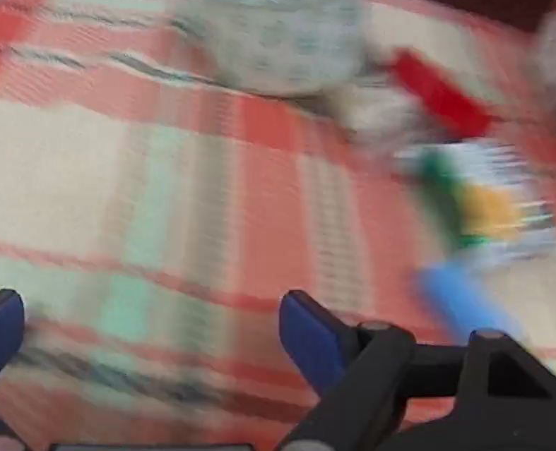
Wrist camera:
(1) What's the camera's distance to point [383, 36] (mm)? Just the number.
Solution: 345
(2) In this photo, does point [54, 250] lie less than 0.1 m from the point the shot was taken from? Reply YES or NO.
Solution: NO.
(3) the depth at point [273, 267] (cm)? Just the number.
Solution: 18.5
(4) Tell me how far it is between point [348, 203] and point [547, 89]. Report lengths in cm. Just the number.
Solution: 24.5
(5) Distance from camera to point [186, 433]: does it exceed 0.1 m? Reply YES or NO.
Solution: YES.
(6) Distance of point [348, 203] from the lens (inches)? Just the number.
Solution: 8.6
